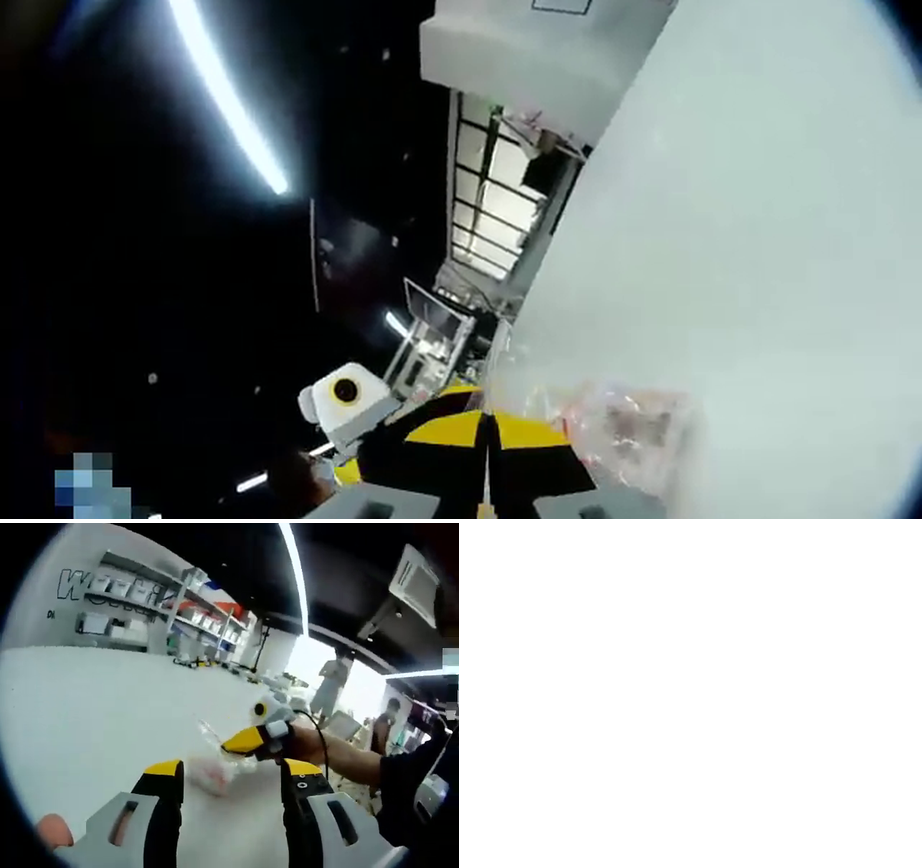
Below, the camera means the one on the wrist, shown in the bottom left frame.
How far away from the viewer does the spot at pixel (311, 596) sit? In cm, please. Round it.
295cm

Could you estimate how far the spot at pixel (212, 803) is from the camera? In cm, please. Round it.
17cm

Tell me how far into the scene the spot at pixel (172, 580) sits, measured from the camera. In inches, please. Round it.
72in

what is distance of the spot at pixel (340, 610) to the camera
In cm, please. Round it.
277cm

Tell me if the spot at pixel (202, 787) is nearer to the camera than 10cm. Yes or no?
no

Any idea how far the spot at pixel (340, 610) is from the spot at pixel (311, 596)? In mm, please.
911mm

